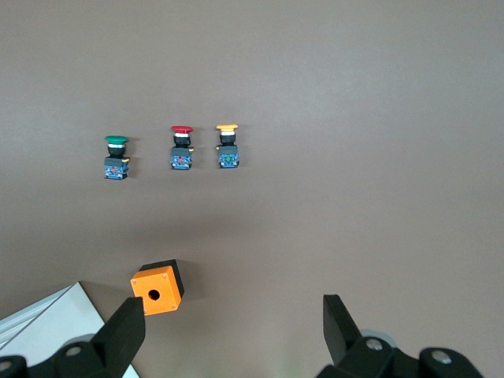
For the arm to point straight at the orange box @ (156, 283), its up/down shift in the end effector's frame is 6 inches down.
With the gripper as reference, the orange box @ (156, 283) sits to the left.
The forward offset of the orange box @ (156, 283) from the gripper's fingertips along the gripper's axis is 15 inches.
